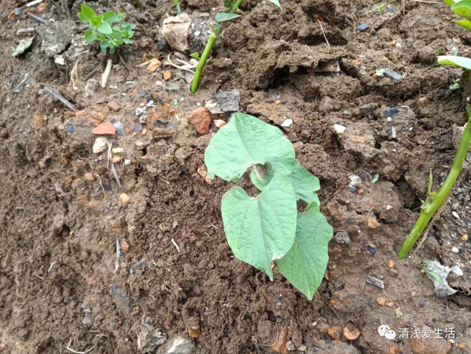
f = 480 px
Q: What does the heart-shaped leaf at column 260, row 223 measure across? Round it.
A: 6 centimetres.
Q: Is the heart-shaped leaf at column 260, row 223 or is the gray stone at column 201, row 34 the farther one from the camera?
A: The gray stone.
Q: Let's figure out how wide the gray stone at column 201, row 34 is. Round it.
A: 4 centimetres.
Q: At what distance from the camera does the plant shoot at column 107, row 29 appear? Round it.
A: 42 centimetres.
